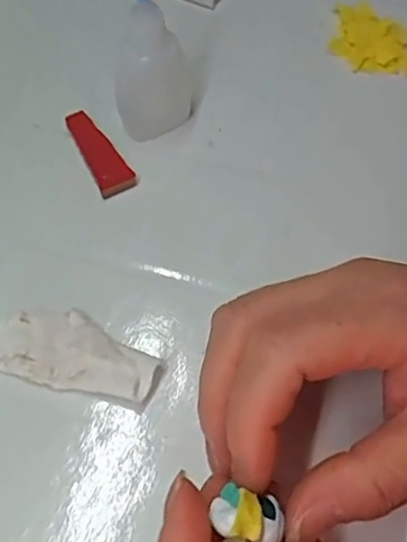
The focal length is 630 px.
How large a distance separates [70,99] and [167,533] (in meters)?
0.22

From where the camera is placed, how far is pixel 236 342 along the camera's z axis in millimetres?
191

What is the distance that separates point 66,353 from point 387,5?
0.829ft

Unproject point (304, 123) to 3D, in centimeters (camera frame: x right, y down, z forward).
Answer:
(4.9, -7.2, 30.8)

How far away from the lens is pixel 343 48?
1.059 feet

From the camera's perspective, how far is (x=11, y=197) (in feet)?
0.94

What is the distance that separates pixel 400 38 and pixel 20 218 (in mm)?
211

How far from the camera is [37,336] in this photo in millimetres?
247

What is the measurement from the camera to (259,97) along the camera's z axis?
0.32m

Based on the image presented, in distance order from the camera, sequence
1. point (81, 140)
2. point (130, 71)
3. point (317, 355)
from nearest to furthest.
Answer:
point (317, 355) → point (130, 71) → point (81, 140)

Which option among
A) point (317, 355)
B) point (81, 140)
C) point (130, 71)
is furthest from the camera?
point (81, 140)

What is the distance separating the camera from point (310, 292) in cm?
19.7

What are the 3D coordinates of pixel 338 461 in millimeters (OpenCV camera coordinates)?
(39, 56, 186)

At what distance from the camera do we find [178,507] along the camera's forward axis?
167mm

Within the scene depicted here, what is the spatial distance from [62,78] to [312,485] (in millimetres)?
239

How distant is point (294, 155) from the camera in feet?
1.00

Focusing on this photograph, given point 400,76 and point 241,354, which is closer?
point 241,354

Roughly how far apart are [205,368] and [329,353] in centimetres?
4.3

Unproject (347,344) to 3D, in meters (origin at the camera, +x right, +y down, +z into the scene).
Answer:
(0.040, 0.020, 0.177)

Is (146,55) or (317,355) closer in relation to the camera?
(317,355)

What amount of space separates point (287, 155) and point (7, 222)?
0.447ft

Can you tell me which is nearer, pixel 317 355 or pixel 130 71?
pixel 317 355

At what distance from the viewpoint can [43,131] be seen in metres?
0.31
